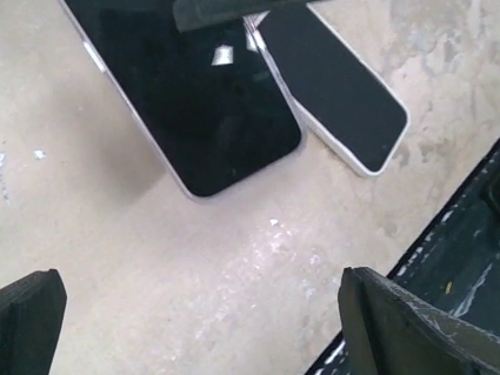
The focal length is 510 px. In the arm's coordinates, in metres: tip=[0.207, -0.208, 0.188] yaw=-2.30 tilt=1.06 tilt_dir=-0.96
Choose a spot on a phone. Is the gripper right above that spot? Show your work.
Phone: at (202, 89)
Where the gripper would land: (102, 282)
Error right in the picture ≈ 0.030 m
Error up in the picture ≈ 0.097 m
Picture right, in the arm's axes = (cos(yaw), sin(yaw)) = (cos(-2.30), sin(-2.30)) = (-0.666, -0.746)
Picture up, in the arm's axes = (-sin(yaw), cos(yaw)) = (0.746, -0.666)
Move = error right * picture right + error up * picture up = 0.030 * (-0.666, -0.746) + 0.097 * (0.746, -0.666) = (0.052, -0.087) m
New position = tip + move = (0.207, -0.208) + (0.052, -0.087) = (0.259, -0.295) m
Distance to move = sqrt(0.052^2 + (-0.087)^2) = 0.101 m
Lined up (within 0.02 m)? 0.101 >= 0.02, so no
